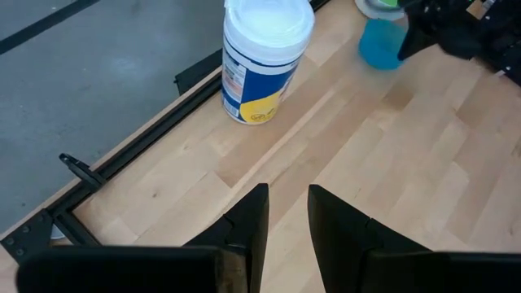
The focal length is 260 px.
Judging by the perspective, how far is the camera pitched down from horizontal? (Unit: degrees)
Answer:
68°
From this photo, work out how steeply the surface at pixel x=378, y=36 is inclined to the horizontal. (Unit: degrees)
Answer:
10°
